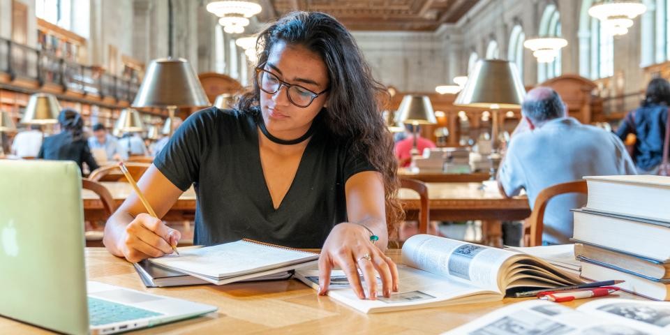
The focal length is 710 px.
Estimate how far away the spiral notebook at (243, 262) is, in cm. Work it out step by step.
Endpoints: (148, 260), (318, 254)
True size ≈ 32.4 cm
Apparent size = √((318 − 148)² + (260 − 254)²) = 170 px
Distance from the camera = focal length × true size / apparent size = 710 × 32.4 / 170 = 135.3 cm
